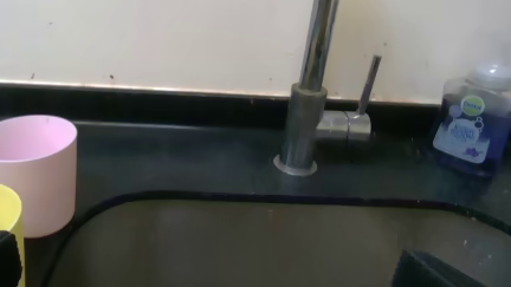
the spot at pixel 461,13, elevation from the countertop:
16 centimeters
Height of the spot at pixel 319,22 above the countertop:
17 centimeters
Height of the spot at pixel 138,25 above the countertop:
13 centimeters
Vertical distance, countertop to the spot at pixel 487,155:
3 centimeters
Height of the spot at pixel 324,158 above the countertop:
0 centimeters
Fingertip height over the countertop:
17 centimeters
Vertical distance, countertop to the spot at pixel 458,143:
3 centimeters
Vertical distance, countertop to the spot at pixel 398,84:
7 centimeters
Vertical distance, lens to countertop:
25 centimeters
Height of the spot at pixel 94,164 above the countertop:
0 centimeters
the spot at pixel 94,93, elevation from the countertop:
4 centimeters
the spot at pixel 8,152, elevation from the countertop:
7 centimeters
